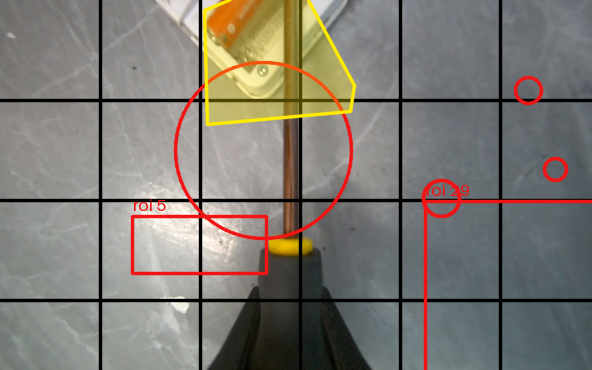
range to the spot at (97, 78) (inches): 3.4
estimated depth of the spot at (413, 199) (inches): 3.7
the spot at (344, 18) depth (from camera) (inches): 3.4
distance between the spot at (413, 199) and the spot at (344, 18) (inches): 3.1
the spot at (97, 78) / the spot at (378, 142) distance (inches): 4.8
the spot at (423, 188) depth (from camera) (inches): 3.6
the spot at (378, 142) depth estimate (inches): 3.6
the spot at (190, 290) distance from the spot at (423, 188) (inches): 4.5
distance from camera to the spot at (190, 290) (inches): 3.8
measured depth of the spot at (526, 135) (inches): 3.5
